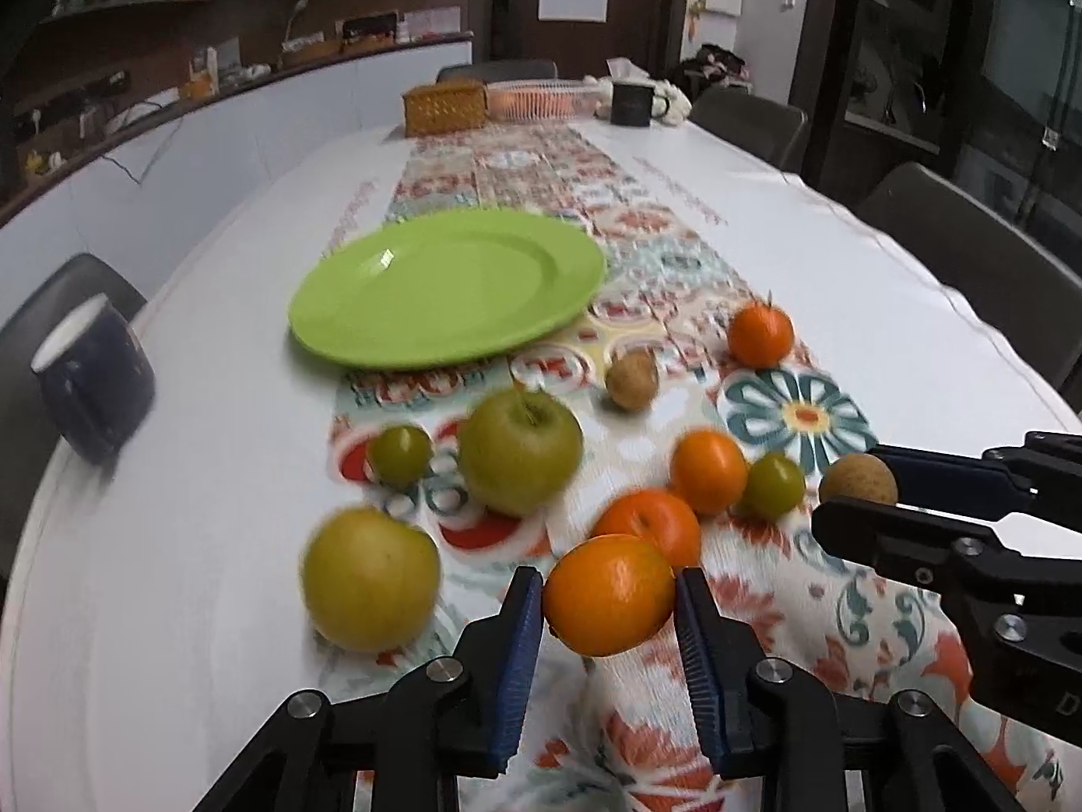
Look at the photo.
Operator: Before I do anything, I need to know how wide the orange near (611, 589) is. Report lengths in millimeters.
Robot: About 35 millimeters across.
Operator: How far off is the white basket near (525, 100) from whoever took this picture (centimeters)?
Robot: 74.6 centimeters from the camera.
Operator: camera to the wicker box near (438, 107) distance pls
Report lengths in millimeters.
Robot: 678 millimeters or so.
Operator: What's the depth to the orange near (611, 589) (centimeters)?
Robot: It's about 11.6 centimeters away.
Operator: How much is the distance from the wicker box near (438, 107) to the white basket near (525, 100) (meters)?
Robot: Around 0.175 meters.
